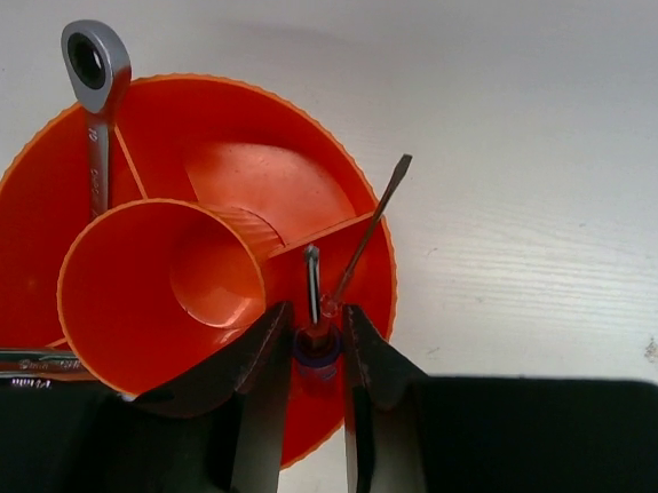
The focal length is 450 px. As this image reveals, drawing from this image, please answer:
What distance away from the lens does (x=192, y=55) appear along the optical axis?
246 mm

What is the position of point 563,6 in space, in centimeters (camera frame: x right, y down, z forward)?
(12.9, -13.2, 24.8)

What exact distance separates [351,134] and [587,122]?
133 millimetres

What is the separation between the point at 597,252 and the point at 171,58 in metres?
0.262

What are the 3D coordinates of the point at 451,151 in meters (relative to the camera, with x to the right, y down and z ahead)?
(0.068, -0.053, 0.250)

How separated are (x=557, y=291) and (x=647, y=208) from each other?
69 millimetres

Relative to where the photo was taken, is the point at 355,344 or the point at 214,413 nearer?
the point at 214,413

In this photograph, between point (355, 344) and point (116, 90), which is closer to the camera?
point (355, 344)

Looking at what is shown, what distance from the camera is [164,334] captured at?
7.18 inches

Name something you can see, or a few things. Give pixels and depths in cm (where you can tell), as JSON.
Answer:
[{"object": "orange tub", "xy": [39, 209]}, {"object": "central ring", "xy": [142, 267]}, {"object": "small screwdriver", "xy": [315, 349], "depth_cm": 14.1}, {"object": "ring-end wrench", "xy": [93, 95]}]

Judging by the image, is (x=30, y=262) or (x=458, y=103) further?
(x=458, y=103)

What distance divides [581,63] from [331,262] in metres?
0.191

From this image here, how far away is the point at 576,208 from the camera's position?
25.2cm

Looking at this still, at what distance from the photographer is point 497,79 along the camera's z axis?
0.816ft

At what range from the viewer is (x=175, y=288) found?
0.198 m

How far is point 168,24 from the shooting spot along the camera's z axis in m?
0.245

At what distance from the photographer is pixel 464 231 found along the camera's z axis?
9.90 inches

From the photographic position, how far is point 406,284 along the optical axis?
252 mm
